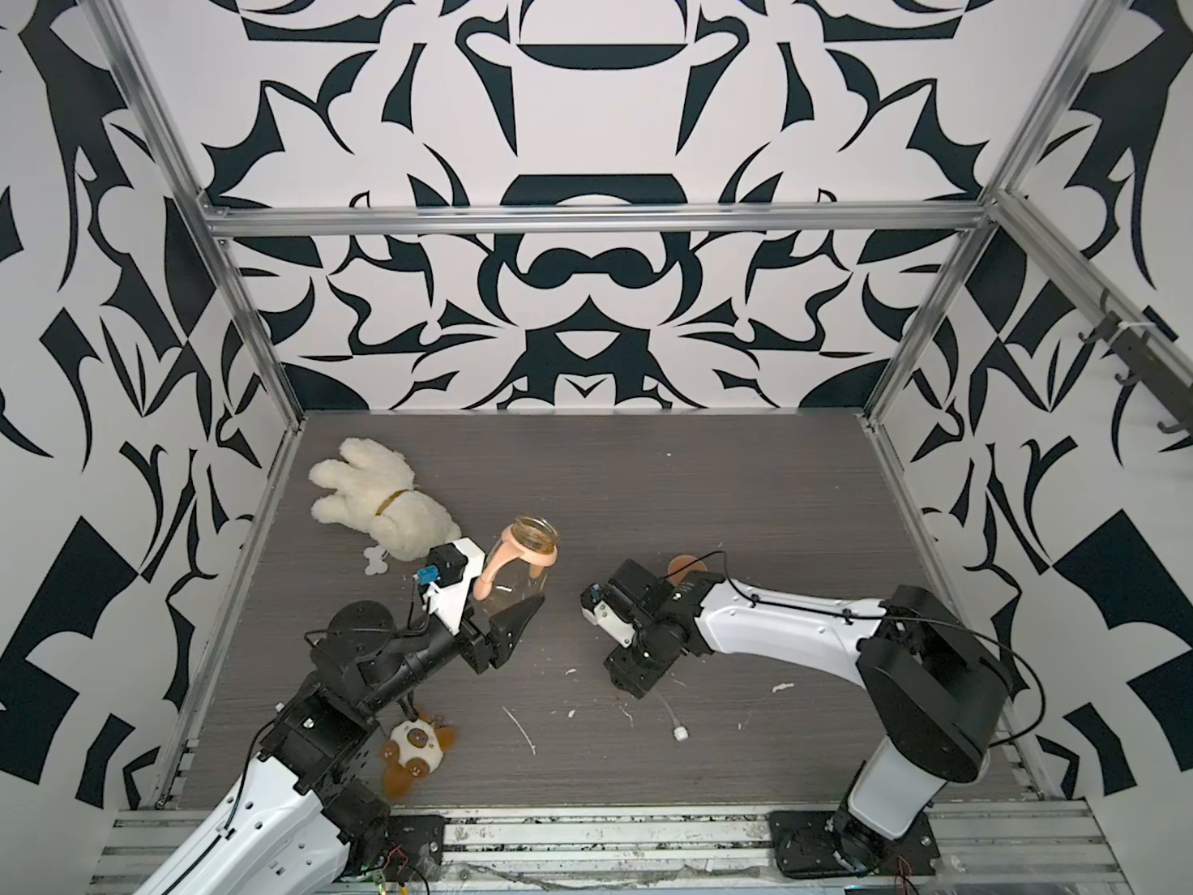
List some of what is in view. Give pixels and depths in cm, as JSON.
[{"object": "cream bottle collar with straw", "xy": [680, 732], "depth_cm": 83.5}, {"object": "small brown white plush toy", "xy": [416, 747], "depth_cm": 80.5}, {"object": "white plush dog toy", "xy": [375, 494], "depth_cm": 98.0}]
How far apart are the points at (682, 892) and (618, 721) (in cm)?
20.9
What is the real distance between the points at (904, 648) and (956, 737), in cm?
8.2
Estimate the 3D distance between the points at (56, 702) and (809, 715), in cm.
94.3
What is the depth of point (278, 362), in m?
1.161
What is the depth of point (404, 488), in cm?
101.3
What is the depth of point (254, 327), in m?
1.085
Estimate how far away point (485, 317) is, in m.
1.109
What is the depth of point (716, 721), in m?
0.856
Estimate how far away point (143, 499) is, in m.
0.856
